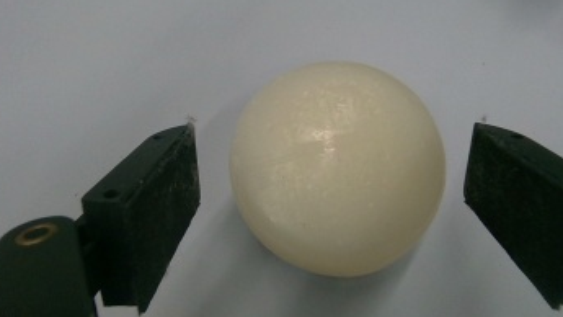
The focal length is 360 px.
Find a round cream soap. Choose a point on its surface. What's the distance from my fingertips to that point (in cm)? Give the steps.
Where the fingertips would meet: pixel (325, 147), depth ~ 11.4 cm
Round cream soap: pixel (336, 151), depth ~ 10.2 cm
Forward = object depth - fingertip depth = 10.2 - 11.4 = -1.2 cm
Right of the fingertips ~ 0.2 cm
Down from the fingertips ~ 0.0 cm
Straight-line distance = sqrt(forward**2 + right**2 + down**2) = sqrt((-1.2)**2 + 0.2**2 + 0.0**2) = 1.2 cm
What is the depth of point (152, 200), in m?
0.07
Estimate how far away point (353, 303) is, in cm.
11.6
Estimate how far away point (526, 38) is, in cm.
16.3
